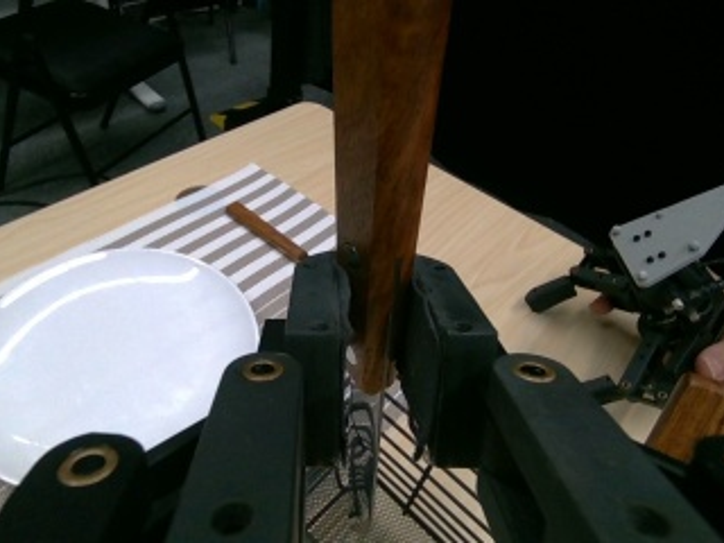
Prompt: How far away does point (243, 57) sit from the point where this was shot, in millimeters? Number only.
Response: 2064

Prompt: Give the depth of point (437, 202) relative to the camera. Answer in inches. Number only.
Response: 21.1

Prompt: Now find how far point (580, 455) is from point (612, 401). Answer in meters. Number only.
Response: 0.340

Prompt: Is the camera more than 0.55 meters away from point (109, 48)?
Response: yes

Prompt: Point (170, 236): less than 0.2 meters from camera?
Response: no

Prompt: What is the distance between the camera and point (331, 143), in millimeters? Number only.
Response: 588

